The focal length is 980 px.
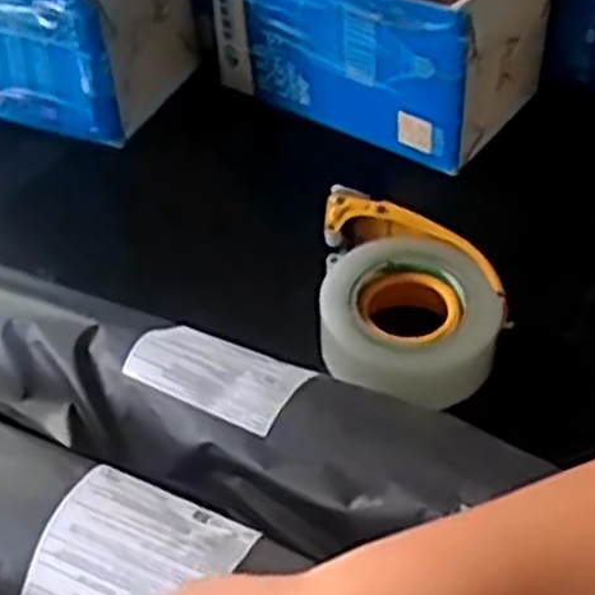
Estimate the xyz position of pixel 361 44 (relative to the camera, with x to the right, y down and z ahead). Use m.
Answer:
(0.056, -0.220, 0.843)

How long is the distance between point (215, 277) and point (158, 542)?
24.39 inches

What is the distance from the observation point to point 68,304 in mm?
647

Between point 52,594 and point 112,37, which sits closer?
point 52,594

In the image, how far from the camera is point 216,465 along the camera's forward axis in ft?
1.856

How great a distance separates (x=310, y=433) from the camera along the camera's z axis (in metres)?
0.549

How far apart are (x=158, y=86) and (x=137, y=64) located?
0.134 ft

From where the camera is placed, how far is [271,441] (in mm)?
550

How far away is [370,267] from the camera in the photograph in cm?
72.1

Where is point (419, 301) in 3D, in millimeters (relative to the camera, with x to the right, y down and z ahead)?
(91, 3, 731)

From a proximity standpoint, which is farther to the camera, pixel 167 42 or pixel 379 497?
pixel 167 42

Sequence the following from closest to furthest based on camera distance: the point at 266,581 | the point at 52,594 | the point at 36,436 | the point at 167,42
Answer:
the point at 266,581
the point at 52,594
the point at 36,436
the point at 167,42

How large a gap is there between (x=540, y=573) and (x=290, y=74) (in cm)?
68.2

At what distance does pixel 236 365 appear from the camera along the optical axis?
23.07 inches

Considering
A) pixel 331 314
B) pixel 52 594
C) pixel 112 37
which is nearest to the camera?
pixel 52 594

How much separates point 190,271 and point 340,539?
610mm

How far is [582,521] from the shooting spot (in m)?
0.325

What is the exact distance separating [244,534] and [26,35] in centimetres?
55.5

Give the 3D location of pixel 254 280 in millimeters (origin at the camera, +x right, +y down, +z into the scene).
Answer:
(-48, -20, 1101)

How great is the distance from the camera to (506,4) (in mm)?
811

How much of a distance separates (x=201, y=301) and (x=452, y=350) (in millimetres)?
499

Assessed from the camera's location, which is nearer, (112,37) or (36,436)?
(36,436)

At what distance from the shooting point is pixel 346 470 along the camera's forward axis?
534 millimetres
